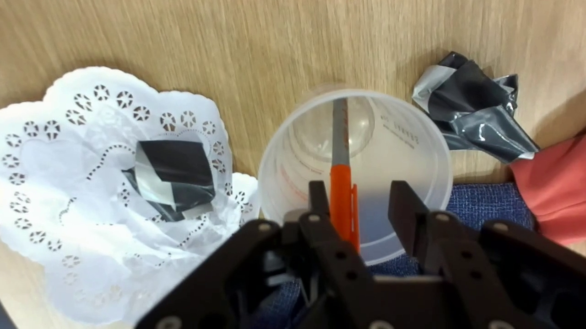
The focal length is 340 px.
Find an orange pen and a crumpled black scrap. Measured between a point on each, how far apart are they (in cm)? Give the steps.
Orange pen: pixel (340, 192), depth ≈ 17.9 cm
Crumpled black scrap: pixel (471, 96), depth ≈ 22.9 cm
Gap across the image ≈ 11.4 cm
Depth gap = 22.9 - 17.9 = 5.0 cm
Straight-line distance = sqrt(gap across the image^2 + depth gap^2) = sqrt(11.4^2 + 5.0^2) = 12.4 cm
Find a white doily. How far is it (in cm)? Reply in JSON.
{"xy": [59, 169], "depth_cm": 26.0}
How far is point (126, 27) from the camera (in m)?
0.232
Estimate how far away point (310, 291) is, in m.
0.109
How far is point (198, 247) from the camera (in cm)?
27.6
